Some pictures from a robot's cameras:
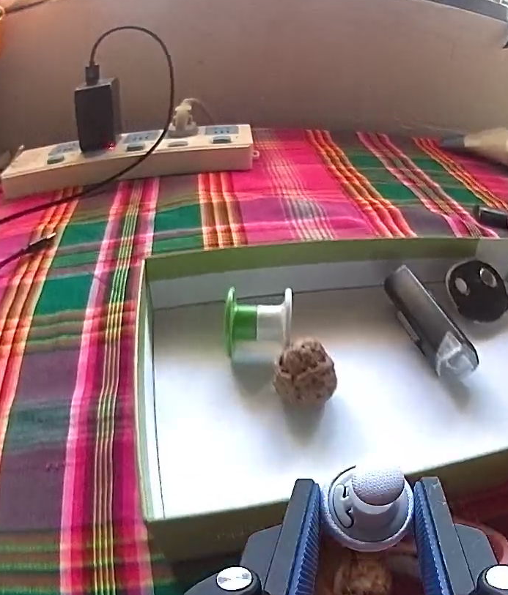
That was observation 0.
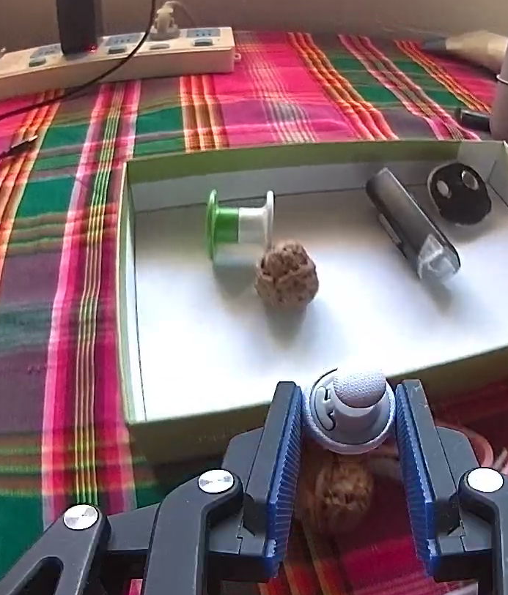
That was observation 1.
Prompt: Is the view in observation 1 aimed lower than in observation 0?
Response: yes

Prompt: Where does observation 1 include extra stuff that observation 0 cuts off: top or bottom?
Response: bottom

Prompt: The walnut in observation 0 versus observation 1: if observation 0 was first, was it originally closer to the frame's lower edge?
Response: yes

